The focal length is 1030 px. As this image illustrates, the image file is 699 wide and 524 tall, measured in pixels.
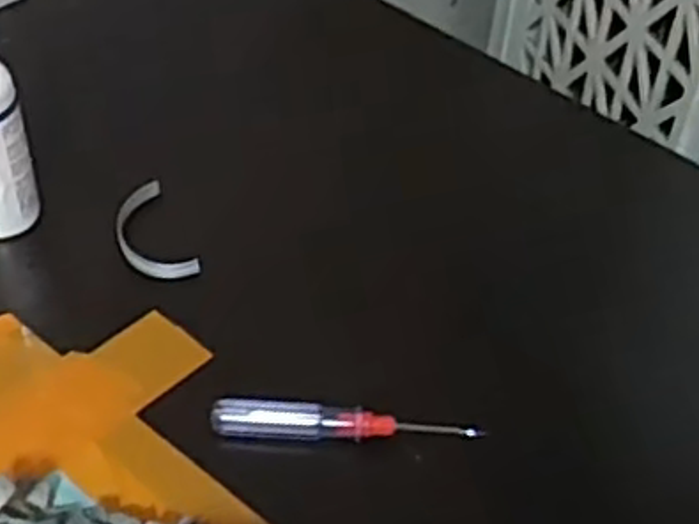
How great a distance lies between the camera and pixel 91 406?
0.47 m

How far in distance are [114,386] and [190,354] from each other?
0.04m

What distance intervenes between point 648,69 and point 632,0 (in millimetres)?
58

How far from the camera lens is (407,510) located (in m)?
0.61

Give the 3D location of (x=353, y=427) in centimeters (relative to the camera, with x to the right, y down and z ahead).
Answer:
(0.2, 7.5, 46.4)

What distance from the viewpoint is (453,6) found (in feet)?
3.90

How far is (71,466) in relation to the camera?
0.45 m

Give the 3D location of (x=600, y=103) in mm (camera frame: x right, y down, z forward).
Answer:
(224, -141, 915)

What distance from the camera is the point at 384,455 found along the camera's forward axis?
1.998 feet

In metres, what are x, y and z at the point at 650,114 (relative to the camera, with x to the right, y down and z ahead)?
(0.248, -0.122, 0.844)

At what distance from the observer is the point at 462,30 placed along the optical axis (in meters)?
1.21

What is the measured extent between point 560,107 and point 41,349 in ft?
1.29

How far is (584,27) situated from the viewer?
0.91 m

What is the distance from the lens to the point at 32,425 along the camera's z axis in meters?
0.46

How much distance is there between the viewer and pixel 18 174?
530 mm

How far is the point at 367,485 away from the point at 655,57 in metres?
0.43
